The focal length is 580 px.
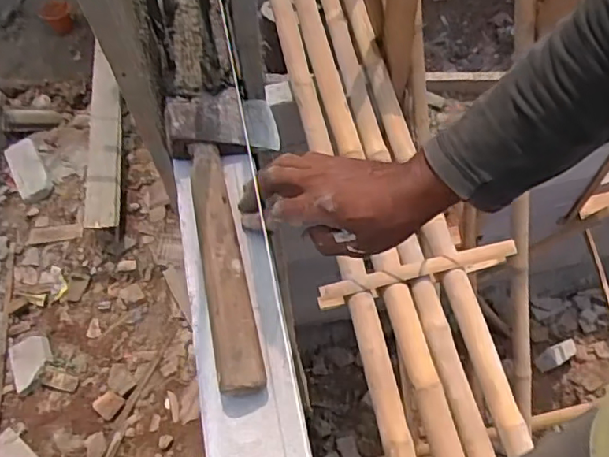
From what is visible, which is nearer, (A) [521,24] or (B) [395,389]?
(B) [395,389]

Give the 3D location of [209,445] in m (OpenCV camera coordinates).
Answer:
(-0.069, 0.159, 0.429)

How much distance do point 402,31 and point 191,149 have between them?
1.295 m

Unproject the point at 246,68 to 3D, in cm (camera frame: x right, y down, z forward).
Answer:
(-5.8, -15.8, 57.9)

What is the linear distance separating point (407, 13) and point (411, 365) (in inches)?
37.25

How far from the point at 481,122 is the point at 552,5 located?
1487 millimetres

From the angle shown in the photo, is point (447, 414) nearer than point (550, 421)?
Yes

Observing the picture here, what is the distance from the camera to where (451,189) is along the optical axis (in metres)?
0.434

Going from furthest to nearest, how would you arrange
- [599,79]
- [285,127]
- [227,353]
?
[285,127] > [227,353] > [599,79]

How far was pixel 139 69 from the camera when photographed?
1.788 ft

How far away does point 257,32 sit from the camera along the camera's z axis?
0.546m

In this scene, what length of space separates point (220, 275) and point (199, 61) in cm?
25.0

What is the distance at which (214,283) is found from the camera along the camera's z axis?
459 millimetres

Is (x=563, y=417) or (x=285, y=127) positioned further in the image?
(x=563, y=417)

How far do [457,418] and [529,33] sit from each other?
44.39 inches

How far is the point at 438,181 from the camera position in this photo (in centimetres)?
43.6

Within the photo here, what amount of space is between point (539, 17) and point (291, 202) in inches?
59.56

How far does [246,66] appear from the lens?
1.887ft

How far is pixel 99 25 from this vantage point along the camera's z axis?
1.563 ft

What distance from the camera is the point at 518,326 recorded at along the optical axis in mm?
2084

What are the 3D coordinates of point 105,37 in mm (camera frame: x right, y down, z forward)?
(-167, -160, 489)

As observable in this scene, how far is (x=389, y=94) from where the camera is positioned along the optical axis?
1.593m

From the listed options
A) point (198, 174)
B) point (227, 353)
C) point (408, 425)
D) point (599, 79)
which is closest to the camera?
point (599, 79)
